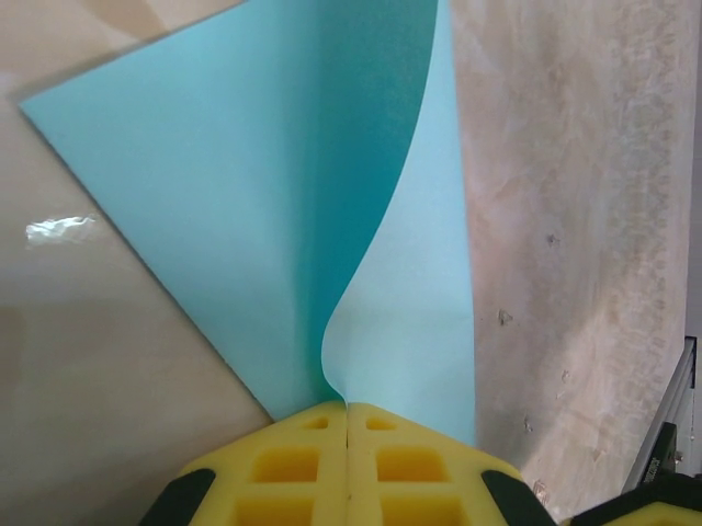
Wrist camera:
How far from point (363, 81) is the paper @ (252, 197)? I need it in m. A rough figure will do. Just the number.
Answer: 0.04
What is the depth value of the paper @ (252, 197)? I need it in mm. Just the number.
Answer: 78
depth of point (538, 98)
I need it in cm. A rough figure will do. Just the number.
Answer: 17
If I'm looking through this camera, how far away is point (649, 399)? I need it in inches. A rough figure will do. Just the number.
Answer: 15
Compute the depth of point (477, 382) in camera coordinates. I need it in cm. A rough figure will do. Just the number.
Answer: 15
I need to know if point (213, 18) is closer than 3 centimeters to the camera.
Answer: no
